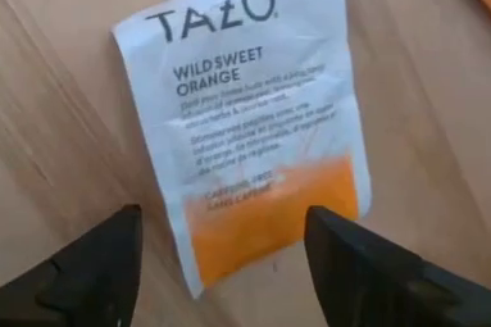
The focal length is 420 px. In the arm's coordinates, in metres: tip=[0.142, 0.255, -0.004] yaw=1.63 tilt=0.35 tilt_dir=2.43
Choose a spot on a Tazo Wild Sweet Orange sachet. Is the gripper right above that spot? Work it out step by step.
Tazo Wild Sweet Orange sachet: pixel (248, 116)
Where the gripper would land: (229, 221)
Gap right in the image ≈ 0.006 m
Gap up in the image ≈ 0.028 m
Image right, in the arm's axes = (cos(yaw), sin(yaw)) = (cos(1.63), sin(1.63)) = (-0.059, 0.998)
Image up, in the arm's axes = (-sin(yaw), cos(yaw)) = (-0.998, -0.059)
Move = gap right · image right + gap up · image up = 0.006 · (-0.059, 0.998) + 0.028 · (-0.998, -0.059) = (-0.028, 0.004) m
Target = tip + move = (0.142, 0.255) + (-0.028, 0.004) = (0.114, 0.259) m
Length of the move = √((-0.028)² + 0.004²) = 0.028 m
Lined up (within 0.02 m)? 0.028 ≥ 0.02, so no
